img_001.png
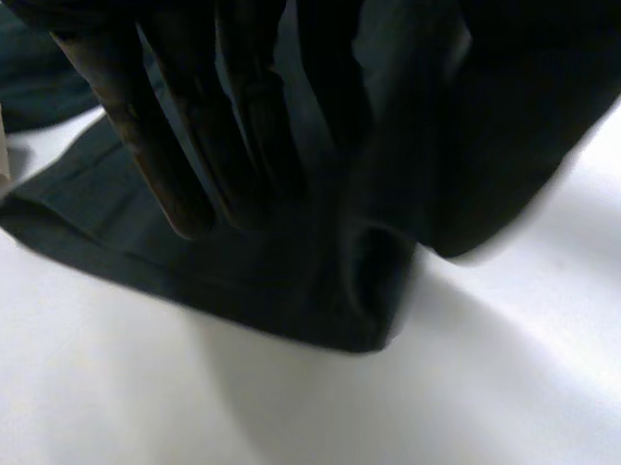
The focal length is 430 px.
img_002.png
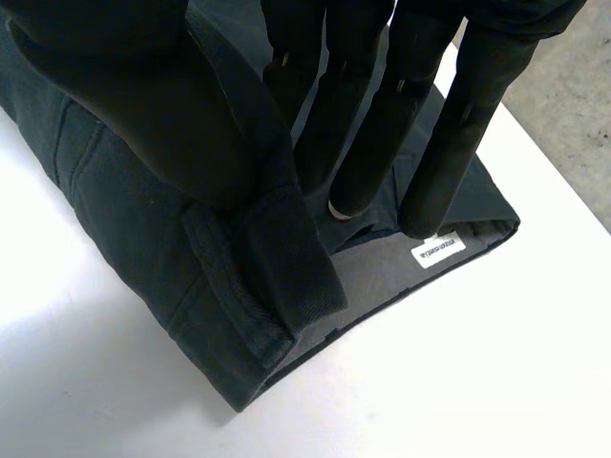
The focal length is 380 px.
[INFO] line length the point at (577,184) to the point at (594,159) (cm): 4.4
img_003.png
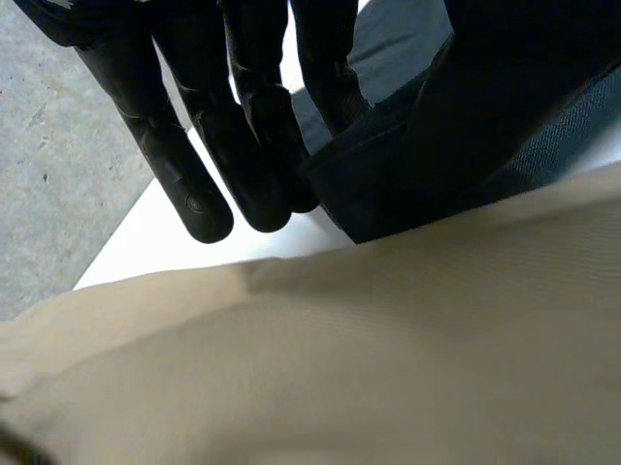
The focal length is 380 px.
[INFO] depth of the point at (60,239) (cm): 47.5
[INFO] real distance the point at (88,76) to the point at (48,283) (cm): 26.4
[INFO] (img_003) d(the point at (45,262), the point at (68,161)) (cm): 12.9
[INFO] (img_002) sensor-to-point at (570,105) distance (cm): 59.2
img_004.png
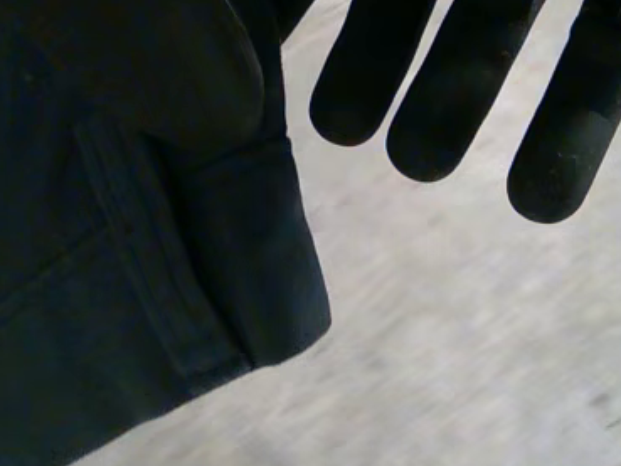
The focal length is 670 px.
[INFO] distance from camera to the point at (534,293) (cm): 62.4
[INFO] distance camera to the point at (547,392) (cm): 59.0
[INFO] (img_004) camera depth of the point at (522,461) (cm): 56.0
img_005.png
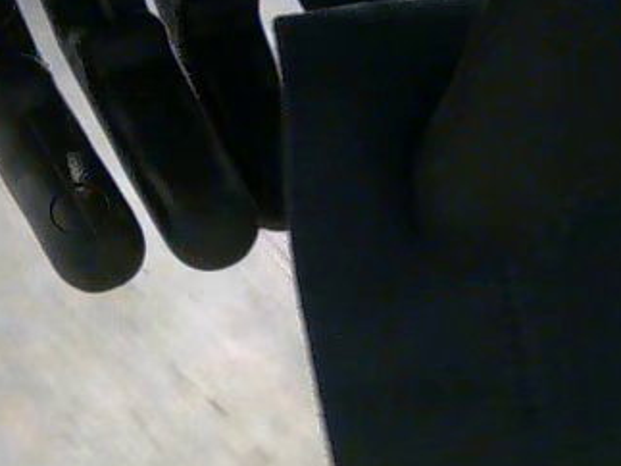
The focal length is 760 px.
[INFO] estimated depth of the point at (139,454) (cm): 62.2
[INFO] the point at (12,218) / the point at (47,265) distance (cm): 9.3
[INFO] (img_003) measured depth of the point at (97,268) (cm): 46.5
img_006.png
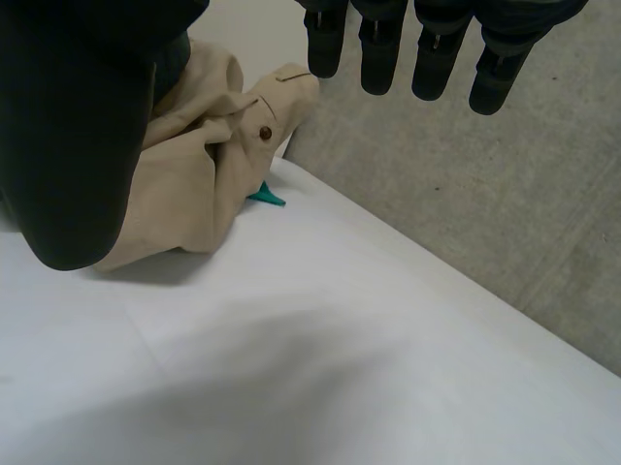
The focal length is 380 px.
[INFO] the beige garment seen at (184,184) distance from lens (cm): 24.6
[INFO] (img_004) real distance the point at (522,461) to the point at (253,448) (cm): 23.0
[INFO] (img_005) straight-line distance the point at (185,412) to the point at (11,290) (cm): 26.2
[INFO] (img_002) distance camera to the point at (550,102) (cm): 61.1
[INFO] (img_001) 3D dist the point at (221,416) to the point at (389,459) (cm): 6.5
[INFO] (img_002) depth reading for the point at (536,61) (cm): 61.5
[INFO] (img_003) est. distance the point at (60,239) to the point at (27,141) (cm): 12.1
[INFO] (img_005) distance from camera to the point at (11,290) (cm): 77.5
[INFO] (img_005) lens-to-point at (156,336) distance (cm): 70.2
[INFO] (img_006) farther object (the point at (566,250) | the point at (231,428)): point at (566,250)
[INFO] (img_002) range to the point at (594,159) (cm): 58.3
